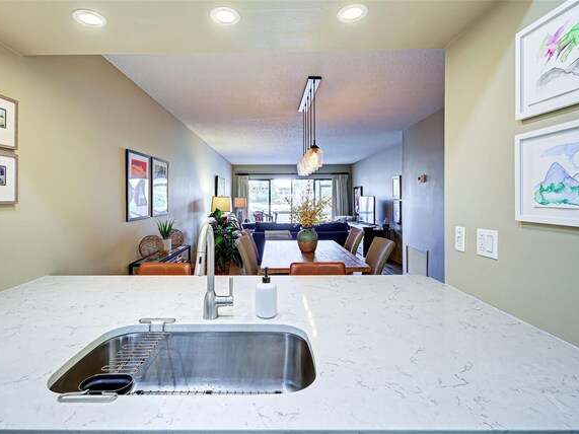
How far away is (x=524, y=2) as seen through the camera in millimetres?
1102

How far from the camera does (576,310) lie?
93 cm

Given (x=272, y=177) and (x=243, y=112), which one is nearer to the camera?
(x=243, y=112)

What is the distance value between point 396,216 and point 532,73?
5.92 metres

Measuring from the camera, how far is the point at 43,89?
1.93 meters

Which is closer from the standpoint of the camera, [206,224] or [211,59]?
[206,224]

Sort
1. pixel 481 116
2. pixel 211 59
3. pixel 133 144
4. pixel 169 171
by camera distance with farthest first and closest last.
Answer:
pixel 169 171
pixel 133 144
pixel 211 59
pixel 481 116

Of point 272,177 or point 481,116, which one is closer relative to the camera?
point 481,116

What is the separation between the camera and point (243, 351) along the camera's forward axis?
114cm

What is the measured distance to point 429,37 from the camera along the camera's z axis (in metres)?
1.55

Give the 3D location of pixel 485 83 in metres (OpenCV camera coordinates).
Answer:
(0.82, -0.56, 1.32)

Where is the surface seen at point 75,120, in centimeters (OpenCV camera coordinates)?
(-151, -69, 228)

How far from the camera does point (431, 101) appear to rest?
3.93 meters

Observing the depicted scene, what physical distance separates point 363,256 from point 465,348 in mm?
6037

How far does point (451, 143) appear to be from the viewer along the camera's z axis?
5.17 feet

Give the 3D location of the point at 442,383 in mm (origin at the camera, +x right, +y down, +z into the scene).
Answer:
(364, 396, 747)

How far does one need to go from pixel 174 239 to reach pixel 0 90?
8.29 feet

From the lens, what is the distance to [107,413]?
0.67 meters

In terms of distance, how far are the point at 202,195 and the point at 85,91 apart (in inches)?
150

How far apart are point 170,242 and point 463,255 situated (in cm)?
293

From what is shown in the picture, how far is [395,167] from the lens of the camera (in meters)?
6.95

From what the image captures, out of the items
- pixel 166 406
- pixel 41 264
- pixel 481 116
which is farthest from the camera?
pixel 41 264

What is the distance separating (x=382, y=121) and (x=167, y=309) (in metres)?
4.47
